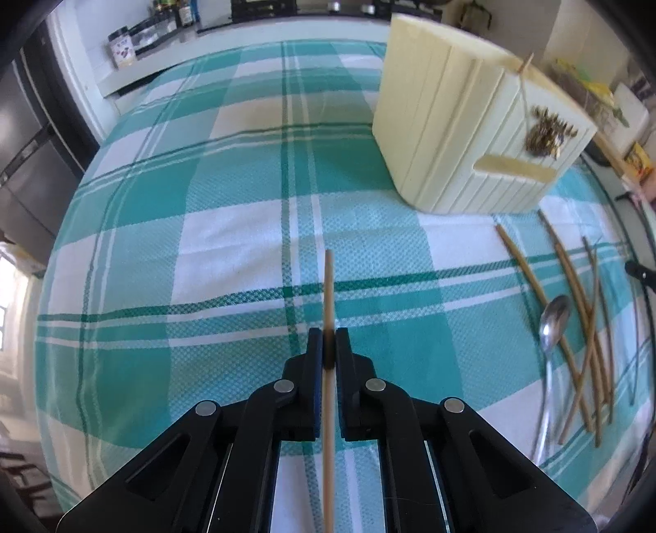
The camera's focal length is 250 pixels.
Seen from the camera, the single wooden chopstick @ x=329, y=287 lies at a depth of 138 mm.
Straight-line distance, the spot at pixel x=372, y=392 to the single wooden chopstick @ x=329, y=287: 76 mm.
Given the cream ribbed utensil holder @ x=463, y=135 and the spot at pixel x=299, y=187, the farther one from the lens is the spot at pixel x=299, y=187.
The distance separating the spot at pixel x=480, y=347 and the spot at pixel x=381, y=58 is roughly 467 mm.
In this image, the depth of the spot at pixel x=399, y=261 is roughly 161 mm.
